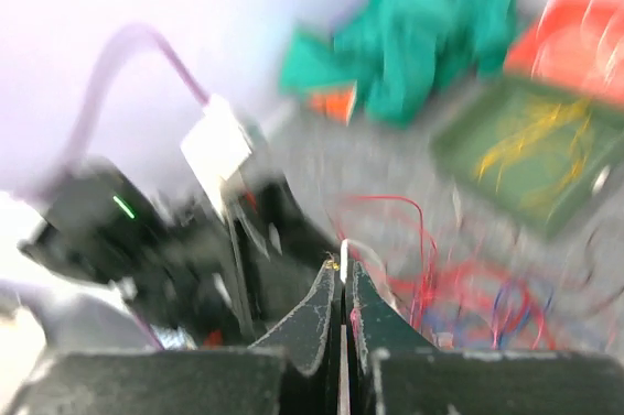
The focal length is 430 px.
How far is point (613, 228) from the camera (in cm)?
50.8
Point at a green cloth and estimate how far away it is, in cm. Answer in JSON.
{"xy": [437, 19], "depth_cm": 62.8}
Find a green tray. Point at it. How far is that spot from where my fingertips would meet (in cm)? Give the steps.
Where the fingertips would meet: at (345, 270), depth ≈ 14.9 cm
Green tray: at (537, 148), depth ≈ 59.9 cm
Ahead = object depth − fingertip depth = 59.9 − 14.9 = 45.0 cm
Right of the fingertips ≈ 26.3 cm
Down from the fingertips ≈ -10.8 cm
Total distance = √(ahead² + right² + down²) = √(45.0² + 26.3² + (-10.8)²) = 53.2 cm
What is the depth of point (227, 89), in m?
0.791
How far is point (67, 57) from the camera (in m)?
0.613
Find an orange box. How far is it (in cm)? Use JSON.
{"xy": [615, 44], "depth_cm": 64.3}
